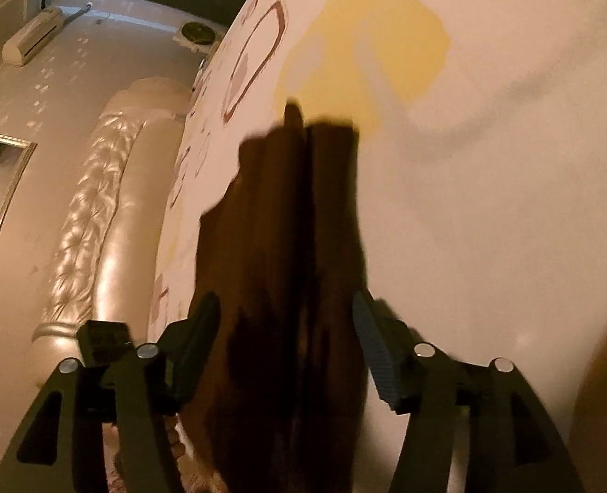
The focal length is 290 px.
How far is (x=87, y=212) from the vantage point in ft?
3.522

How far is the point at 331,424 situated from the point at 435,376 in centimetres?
6.3

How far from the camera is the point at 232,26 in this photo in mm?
952

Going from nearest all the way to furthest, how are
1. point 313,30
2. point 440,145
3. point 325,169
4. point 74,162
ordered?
point 440,145 < point 325,169 < point 313,30 < point 74,162

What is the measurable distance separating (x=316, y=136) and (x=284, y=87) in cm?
13.7

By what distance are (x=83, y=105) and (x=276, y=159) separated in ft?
6.952

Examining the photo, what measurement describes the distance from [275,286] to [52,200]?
5.759ft

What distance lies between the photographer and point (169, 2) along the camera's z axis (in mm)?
1702

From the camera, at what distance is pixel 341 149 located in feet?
0.468

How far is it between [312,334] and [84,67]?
2580 millimetres

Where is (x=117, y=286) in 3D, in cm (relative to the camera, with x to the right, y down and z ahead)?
(-76.9, 18.0, 100.0)

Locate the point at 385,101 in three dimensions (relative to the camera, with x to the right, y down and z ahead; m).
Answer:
(0.042, -0.071, 0.125)

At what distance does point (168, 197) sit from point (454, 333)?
4.377ft

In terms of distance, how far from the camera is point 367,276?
12.2 cm

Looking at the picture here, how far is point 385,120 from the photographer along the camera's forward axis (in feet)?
0.406

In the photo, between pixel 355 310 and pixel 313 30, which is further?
pixel 313 30

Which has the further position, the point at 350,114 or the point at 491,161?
the point at 350,114

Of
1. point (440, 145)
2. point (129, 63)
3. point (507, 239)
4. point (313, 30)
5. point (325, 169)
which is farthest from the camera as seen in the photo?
point (129, 63)

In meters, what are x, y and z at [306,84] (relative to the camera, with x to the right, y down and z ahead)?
(0.004, -0.131, 0.206)

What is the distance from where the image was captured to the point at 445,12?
0.289ft

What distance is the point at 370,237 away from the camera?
0.407 ft

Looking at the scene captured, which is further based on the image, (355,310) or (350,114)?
(350,114)

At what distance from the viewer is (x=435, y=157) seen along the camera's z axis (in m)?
0.097
